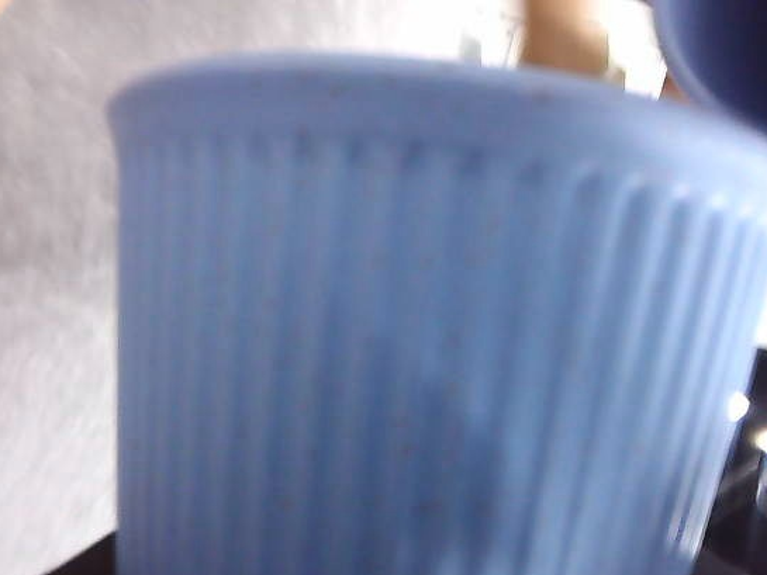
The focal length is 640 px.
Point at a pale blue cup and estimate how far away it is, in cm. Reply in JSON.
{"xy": [441, 302], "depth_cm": 5.7}
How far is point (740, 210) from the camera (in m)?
0.062
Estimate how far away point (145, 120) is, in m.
0.065
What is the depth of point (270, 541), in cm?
6.3
